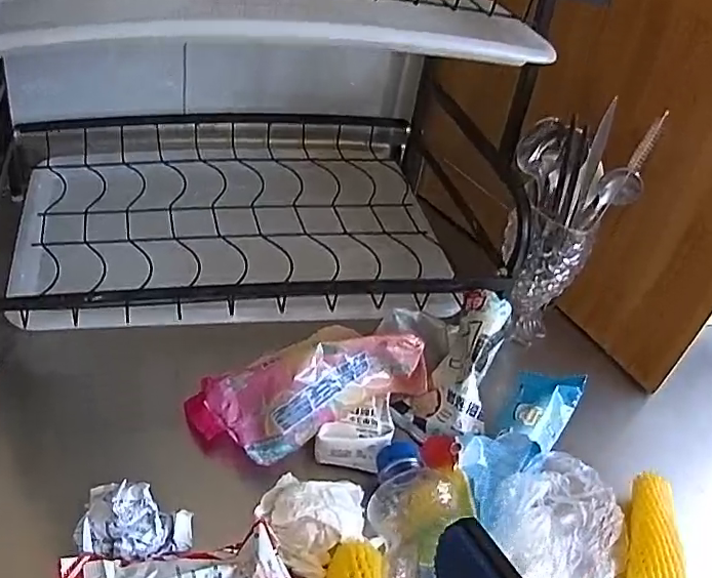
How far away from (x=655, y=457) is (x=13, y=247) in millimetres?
570

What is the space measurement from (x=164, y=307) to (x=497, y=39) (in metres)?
0.289

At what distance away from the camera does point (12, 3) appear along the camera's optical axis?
0.292 metres

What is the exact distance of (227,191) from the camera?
0.553m

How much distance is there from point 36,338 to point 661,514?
48.8 centimetres

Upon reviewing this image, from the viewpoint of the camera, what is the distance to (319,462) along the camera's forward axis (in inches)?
16.30

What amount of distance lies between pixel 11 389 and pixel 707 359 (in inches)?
25.90

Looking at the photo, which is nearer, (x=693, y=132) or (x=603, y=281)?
(x=693, y=132)

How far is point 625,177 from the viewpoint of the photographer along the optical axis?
0.451 metres

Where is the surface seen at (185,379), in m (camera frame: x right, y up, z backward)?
(-0.122, -0.065, -0.438)

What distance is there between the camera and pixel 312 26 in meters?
0.313

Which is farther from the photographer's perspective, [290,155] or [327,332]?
[290,155]

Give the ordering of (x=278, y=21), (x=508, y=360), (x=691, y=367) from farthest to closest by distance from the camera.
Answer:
(x=691, y=367), (x=508, y=360), (x=278, y=21)

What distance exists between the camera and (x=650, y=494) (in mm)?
413

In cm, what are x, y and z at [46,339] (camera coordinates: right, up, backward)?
(-23.2, -3.7, -43.6)

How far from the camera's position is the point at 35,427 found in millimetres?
379

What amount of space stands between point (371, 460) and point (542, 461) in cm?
12.1

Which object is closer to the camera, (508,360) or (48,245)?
(48,245)

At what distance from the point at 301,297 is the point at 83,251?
0.572ft

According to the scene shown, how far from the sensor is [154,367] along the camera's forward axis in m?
0.439

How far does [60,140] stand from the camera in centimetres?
54.3

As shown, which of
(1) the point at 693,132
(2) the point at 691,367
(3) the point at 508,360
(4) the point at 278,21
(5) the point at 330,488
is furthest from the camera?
(2) the point at 691,367

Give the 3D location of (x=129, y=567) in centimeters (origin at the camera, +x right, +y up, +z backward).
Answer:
(-11.4, -14.7, -29.3)
